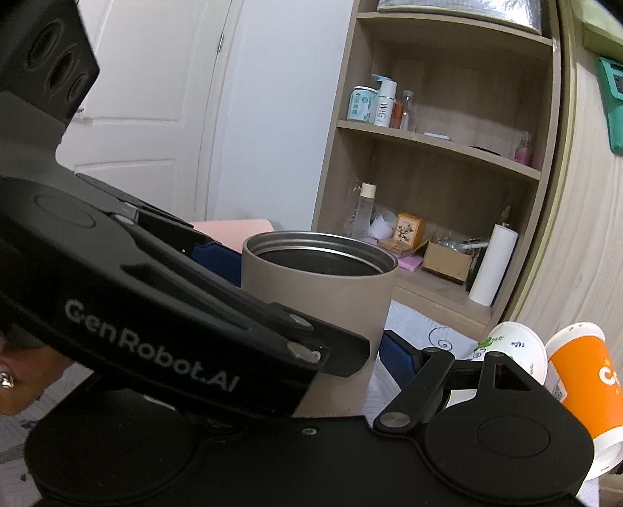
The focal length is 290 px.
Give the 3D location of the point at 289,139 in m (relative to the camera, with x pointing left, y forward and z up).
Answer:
(0.081, 1.087, 0.532)

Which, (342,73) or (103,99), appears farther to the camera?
(103,99)

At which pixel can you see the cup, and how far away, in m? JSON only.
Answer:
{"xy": [317, 296], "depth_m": 0.099}

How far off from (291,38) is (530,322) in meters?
1.288

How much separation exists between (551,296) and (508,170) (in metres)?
0.258

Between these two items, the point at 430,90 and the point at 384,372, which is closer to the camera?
the point at 384,372

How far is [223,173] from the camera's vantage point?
4.403ft

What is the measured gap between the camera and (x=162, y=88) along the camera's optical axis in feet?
3.026

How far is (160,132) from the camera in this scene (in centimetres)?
102.3

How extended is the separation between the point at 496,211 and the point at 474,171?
12.3 centimetres

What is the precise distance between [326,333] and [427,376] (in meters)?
0.034

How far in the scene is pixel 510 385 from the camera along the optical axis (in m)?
0.070

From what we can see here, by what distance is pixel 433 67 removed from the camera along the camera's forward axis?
0.630 metres

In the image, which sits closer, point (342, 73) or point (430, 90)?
point (342, 73)

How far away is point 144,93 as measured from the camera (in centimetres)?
86.8

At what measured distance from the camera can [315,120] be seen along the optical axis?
3.285 feet

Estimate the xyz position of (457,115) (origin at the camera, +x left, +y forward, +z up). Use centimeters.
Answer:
(-41.2, 65.0, 43.3)

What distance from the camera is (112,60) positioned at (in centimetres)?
67.9
